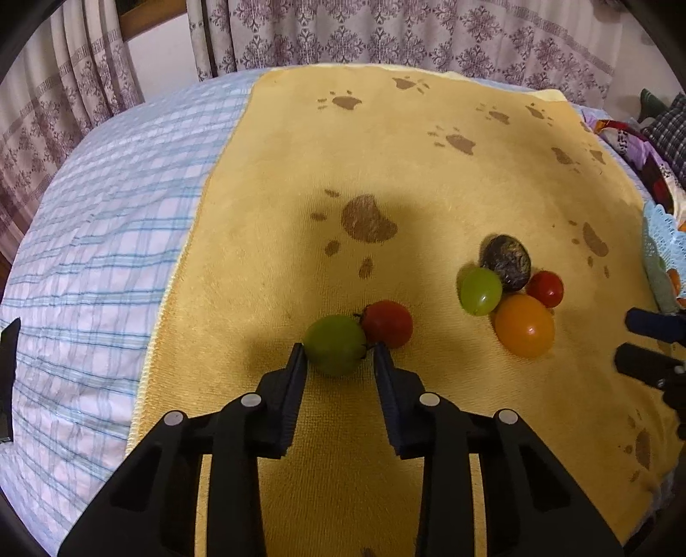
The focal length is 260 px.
How much farther from the camera is the yellow blanket at x=278, y=171 than the dark wrinkled fruit at x=506, y=262 (inches)?
by 2.2 inches
How much farther from the camera is the spot at x=542, y=209 than the red tomato at x=387, y=323 (inches)?
by 2.8 inches
How much farther from the camera is the spot at x=471, y=212 than the spot at x=371, y=334 (inches)?
by 2.4 inches
How much farther from the camera is the spot at x=485, y=357 than the green fruit at x=335, y=349 (inches)?
by 0.8 inches
How much farther from the camera is the spot at x=281, y=208 than the spot at x=502, y=355 (inches)?
by 1.9 inches
Straight-line distance, the spot at x=471, y=212 to the green fruit at x=335, y=349 (inches)?
Somewhere around 6.2 inches.
